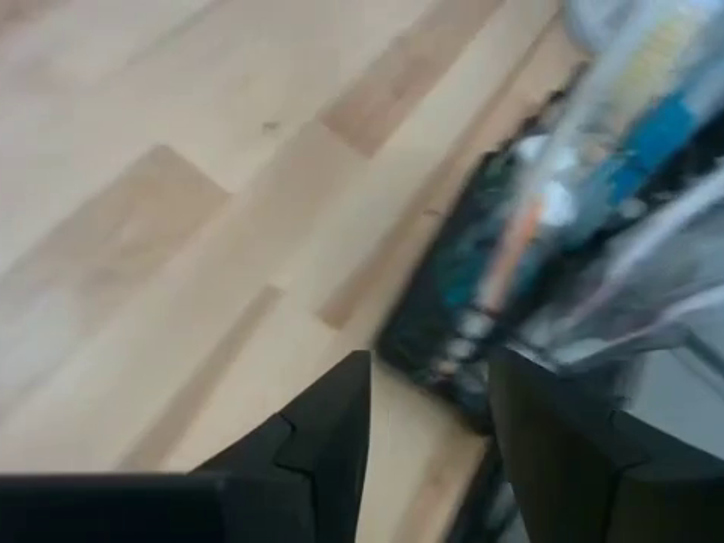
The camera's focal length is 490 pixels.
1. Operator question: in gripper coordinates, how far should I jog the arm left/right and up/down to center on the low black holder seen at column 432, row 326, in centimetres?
Shift 1.0cm to the right and 5.1cm down.
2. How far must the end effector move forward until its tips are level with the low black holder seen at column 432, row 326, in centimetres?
12.3cm from the fingertips.
